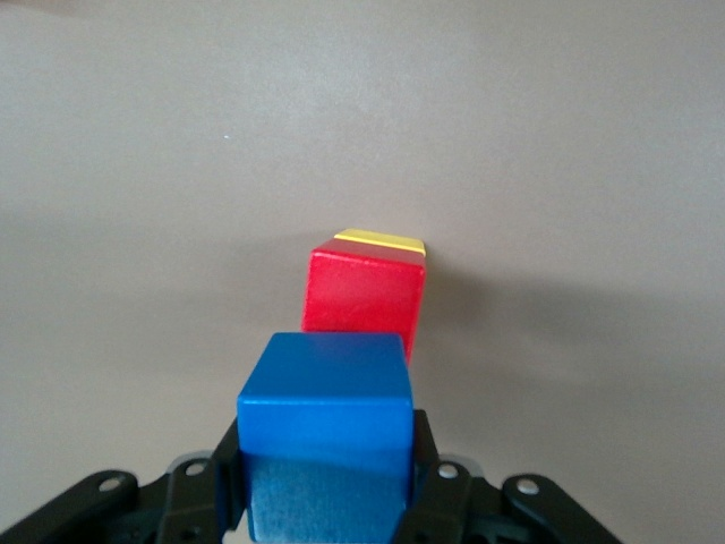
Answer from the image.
<question>Along the viewing direction, how far away is point x=662, y=456? (in centimetres) Just the number.</question>
<answer>28.5</answer>
<question>Point x=437, y=115 — depth? (in centimetres) Just the number.</question>
<answer>26.0</answer>
<question>In this photo, does point x=310, y=94 lie less than 15 centimetres from the point the shot was taken from?</question>
<answer>No</answer>
<question>What's the camera depth reading for point x=559, y=272? (in centimetres) Just the number.</question>
<answer>27.0</answer>
